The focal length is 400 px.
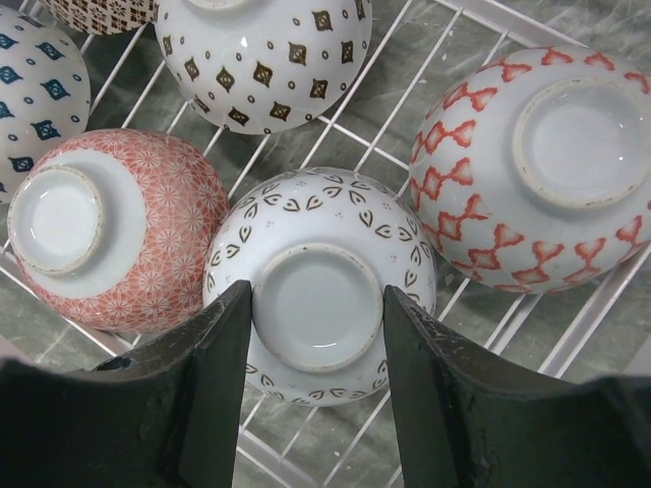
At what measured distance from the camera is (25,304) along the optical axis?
0.289 m

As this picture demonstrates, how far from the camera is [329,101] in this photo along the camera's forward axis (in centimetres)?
20.7

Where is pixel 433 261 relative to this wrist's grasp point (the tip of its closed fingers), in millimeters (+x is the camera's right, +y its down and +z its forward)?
(47, -12, 28)

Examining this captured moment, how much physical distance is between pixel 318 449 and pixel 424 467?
0.190 meters

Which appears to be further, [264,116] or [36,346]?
[36,346]

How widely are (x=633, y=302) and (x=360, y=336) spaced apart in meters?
0.185

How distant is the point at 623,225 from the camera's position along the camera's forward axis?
0.149m

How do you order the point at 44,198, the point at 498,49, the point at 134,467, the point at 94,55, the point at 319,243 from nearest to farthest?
the point at 134,467
the point at 319,243
the point at 44,198
the point at 498,49
the point at 94,55

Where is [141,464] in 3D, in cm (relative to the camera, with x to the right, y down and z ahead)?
(-3.3, 3.9, 7.0)

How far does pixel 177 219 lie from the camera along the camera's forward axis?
0.181m

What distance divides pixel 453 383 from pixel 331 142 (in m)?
0.211

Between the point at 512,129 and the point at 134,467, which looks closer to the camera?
the point at 134,467

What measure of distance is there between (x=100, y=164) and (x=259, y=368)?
0.114 metres

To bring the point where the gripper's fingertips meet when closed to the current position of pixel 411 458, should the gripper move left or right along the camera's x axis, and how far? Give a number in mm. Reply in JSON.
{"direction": "right", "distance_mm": 20}

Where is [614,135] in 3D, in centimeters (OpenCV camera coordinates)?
(10.3, -3.9, 14.0)

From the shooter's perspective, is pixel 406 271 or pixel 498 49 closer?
pixel 406 271

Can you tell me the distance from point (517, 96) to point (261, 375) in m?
0.148

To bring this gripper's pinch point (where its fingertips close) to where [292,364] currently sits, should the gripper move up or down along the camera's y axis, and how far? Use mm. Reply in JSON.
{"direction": "down", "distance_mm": 23}

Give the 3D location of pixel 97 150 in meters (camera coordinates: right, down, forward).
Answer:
(-0.103, -0.043, 0.178)

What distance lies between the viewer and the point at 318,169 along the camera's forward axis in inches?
7.12

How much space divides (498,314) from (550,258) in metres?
0.090

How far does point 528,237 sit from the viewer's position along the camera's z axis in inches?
6.07

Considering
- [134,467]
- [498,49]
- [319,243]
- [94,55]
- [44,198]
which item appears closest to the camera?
[134,467]

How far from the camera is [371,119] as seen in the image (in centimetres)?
25.5

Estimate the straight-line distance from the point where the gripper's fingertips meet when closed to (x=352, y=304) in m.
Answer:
0.010

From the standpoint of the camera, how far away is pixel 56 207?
0.173 m

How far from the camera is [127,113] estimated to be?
0.282 meters
